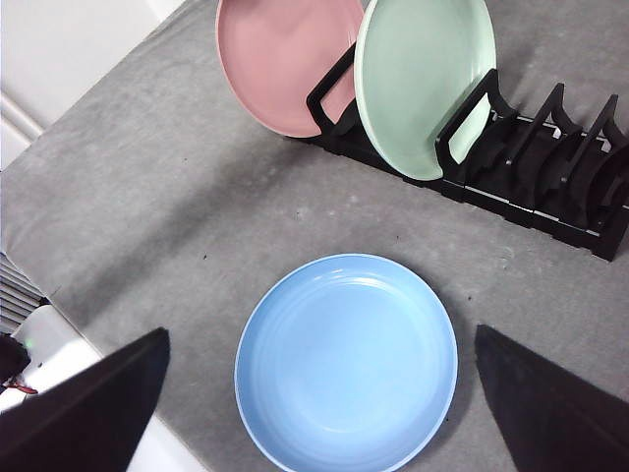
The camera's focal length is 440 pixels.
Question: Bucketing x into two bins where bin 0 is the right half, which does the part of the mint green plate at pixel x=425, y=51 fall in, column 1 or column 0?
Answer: column 0

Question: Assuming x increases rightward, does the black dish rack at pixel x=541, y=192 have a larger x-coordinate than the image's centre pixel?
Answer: yes

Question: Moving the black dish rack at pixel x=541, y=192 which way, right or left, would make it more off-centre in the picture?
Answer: right

